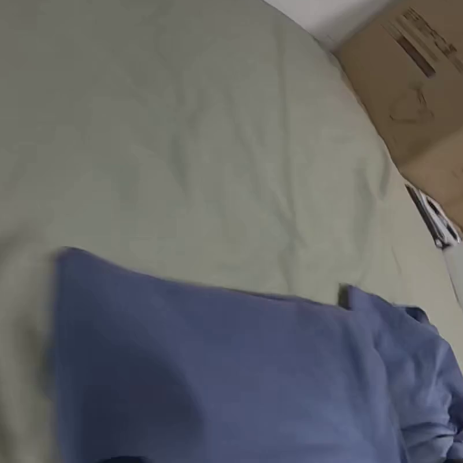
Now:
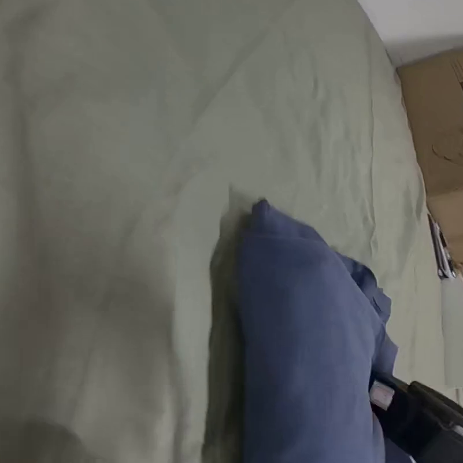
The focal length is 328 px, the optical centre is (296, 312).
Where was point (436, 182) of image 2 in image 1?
[404, 148]
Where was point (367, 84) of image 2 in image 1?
[278, 76]
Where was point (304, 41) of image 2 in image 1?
[162, 63]
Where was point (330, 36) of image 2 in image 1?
[210, 44]
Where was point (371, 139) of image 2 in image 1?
[286, 129]
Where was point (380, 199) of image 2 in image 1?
[309, 188]
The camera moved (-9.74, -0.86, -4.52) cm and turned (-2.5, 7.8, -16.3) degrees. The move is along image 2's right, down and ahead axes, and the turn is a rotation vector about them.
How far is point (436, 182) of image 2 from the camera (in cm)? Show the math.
Match in image 1: (404, 148)
Lens distortion: too large to triangulate
Depth: about 78.4 cm
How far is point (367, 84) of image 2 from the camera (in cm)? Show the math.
Match in image 1: (278, 76)
Lens distortion: too large to triangulate
Depth: about 46.2 cm
